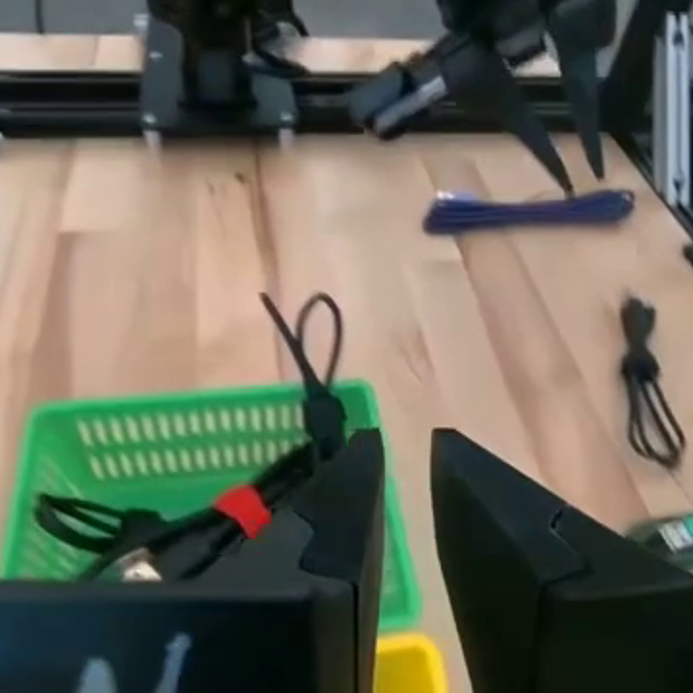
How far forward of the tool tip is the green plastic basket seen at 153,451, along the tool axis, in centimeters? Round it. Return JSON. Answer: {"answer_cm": 17}
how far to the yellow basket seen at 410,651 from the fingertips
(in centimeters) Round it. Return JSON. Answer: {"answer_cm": 14}
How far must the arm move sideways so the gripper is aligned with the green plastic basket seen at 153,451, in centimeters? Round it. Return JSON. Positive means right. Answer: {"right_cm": -11}
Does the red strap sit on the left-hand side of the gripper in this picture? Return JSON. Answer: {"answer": true}
